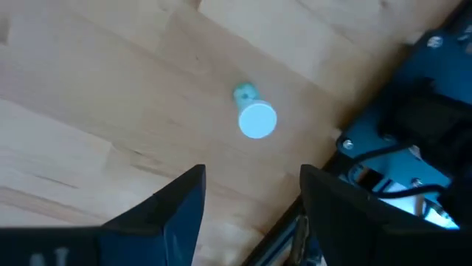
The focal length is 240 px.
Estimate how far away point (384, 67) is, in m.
0.218
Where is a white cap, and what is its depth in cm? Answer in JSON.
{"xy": [258, 114], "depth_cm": 15.8}
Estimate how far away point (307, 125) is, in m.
0.240
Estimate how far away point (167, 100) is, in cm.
21.8
